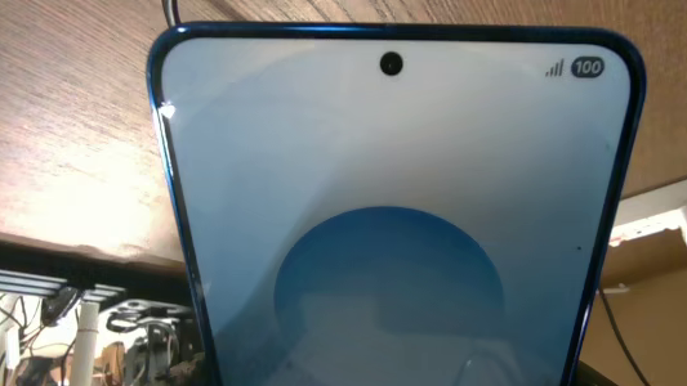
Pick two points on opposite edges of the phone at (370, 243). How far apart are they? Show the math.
True size ≈ 7.2 cm
Endpoints: (182, 241), (606, 246)
Size in the image = √((606 − 182)² + (246 − 241)²) = 424 px
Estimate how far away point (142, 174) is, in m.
0.256
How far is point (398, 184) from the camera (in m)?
0.066
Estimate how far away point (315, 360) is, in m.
0.084
